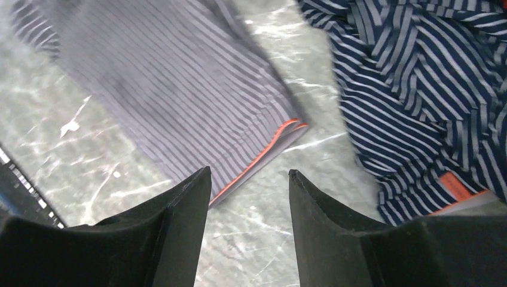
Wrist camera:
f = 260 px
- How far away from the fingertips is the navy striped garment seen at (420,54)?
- 14.4 cm
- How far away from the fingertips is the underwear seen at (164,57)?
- 16.9 cm
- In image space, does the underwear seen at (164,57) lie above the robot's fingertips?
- yes
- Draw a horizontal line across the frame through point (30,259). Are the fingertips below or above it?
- above
